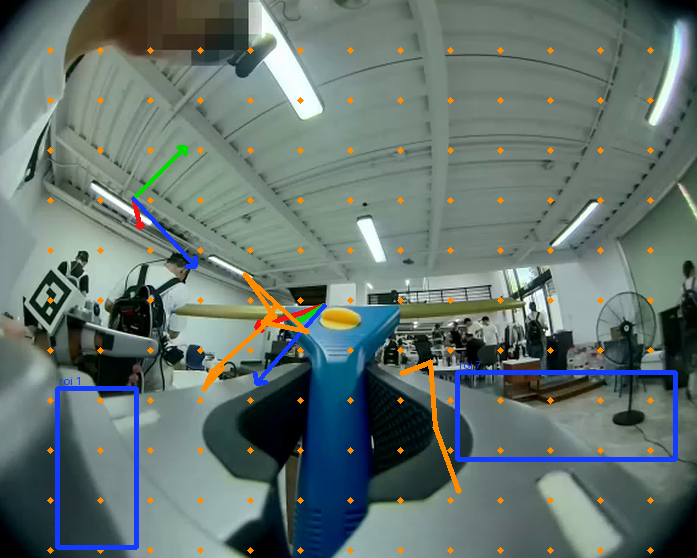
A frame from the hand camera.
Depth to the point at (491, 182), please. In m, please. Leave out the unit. 1.72
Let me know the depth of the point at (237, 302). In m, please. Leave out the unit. 5.03
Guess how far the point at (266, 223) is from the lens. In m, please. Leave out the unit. 2.74
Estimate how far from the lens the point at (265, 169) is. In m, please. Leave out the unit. 1.77
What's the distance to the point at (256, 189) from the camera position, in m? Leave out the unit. 1.82
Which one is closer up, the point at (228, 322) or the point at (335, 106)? point at (335, 106)
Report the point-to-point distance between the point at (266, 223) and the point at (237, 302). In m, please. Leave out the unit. 3.47
